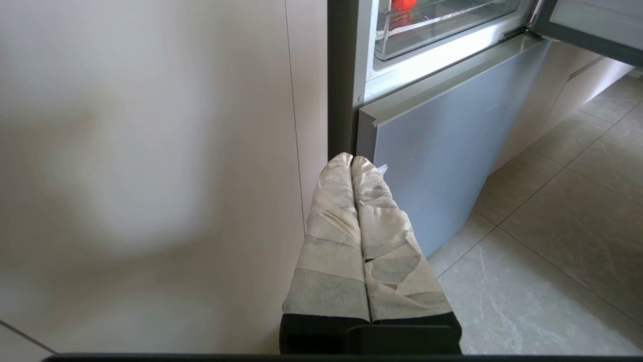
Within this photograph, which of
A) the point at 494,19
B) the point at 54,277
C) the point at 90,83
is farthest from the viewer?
the point at 494,19

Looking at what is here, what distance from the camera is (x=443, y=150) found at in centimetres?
73.8

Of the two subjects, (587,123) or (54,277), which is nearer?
(54,277)

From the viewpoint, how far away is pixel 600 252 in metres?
1.259

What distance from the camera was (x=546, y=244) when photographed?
4.225ft

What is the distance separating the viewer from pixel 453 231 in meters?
1.232

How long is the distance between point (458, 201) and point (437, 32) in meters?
0.575

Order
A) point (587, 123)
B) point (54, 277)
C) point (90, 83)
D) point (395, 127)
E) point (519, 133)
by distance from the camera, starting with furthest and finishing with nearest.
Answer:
1. point (587, 123)
2. point (519, 133)
3. point (395, 127)
4. point (54, 277)
5. point (90, 83)

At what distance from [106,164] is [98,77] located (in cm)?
10.1

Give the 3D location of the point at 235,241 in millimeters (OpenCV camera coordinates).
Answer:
(-156, 104, 594)

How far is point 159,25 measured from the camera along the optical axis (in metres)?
0.325

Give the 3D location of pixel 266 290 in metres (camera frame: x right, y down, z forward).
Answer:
(-0.128, 0.250, 0.767)

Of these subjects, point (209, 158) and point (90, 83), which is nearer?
point (90, 83)

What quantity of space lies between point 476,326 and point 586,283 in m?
0.467

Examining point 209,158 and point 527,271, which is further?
point 527,271

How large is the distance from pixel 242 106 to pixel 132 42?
0.491 feet

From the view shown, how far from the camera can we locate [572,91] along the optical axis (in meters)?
1.508

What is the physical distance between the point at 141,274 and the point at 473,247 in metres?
1.180

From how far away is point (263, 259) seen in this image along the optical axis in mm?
685

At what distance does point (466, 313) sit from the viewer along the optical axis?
1103mm

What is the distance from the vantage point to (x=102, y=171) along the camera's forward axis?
0.372m

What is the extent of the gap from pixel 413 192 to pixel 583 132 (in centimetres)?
158.9

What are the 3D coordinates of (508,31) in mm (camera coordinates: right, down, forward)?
(432, -353, 755)
